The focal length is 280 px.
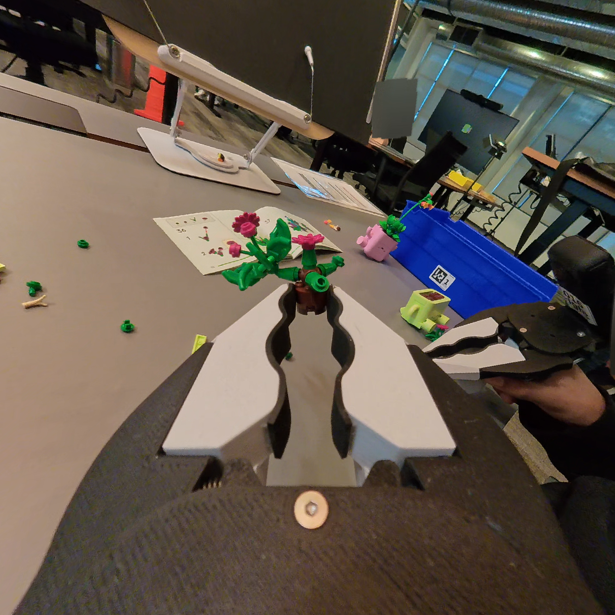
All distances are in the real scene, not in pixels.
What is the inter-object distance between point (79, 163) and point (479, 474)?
47.3cm

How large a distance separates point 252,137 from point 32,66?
2.562m

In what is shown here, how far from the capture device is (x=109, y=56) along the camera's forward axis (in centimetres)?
295.9

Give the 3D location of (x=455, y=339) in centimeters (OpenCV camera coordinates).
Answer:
(15.9, 3.6, 29.7)

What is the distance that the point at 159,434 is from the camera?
67 mm

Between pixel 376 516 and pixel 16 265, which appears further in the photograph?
pixel 16 265

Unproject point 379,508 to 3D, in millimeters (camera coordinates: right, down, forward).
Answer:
(13, 36, 49)

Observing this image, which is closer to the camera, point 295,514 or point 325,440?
point 295,514

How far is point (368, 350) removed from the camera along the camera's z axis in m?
0.091

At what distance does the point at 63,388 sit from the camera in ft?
0.550

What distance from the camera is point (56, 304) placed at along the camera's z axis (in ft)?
0.676

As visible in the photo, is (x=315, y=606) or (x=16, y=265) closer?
(x=315, y=606)

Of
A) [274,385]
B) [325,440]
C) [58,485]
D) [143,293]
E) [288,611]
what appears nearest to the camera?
[288,611]

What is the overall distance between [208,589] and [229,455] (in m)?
0.024

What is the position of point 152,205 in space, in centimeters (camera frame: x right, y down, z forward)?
(-18.3, -11.9, 35.2)

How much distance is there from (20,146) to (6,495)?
37.6 cm

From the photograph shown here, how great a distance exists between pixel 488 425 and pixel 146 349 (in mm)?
212

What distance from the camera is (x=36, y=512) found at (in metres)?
0.127

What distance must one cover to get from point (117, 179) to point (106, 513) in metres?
0.414

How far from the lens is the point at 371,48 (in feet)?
1.582

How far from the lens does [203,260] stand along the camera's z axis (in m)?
0.309

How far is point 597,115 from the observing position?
4.828 metres

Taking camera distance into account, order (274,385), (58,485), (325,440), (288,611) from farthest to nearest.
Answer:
(325,440) → (58,485) → (274,385) → (288,611)
